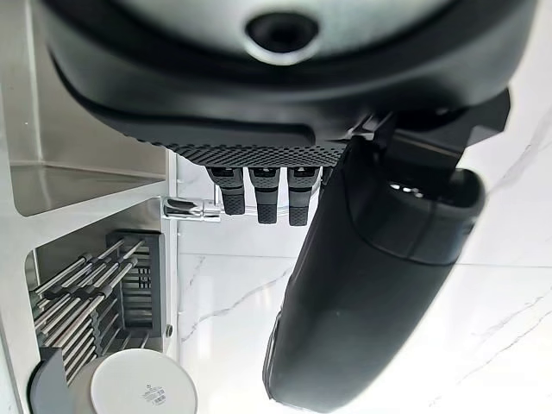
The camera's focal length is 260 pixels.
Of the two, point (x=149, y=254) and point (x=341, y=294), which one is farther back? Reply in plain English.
In this photo, of point (x=149, y=254) and point (x=341, y=294), the more distant one is point (x=149, y=254).

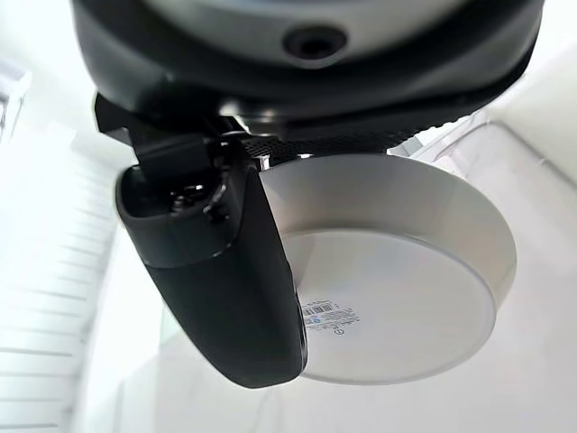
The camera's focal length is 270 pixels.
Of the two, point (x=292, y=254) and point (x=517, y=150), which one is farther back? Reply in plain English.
In this photo, of point (x=292, y=254) and point (x=517, y=150), the more distant one is point (x=517, y=150).

